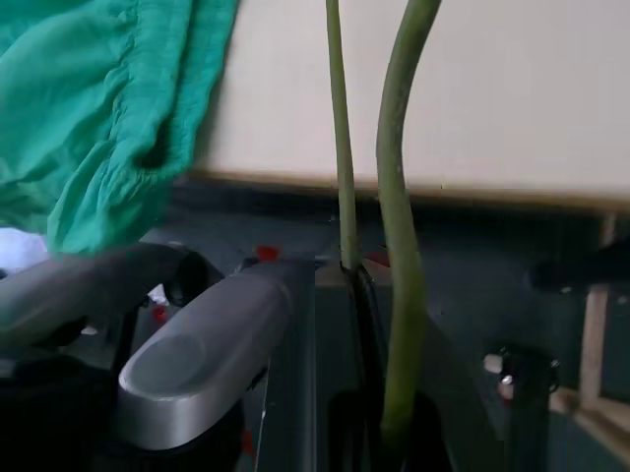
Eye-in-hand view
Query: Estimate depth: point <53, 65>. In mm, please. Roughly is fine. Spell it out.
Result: One hundred sixty-two millimetres
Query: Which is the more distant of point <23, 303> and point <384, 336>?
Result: Point <23, 303>
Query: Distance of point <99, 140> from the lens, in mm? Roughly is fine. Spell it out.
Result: One hundred seventy-two millimetres
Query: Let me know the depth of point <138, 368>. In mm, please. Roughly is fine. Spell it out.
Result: Two hundred fifty-nine millimetres
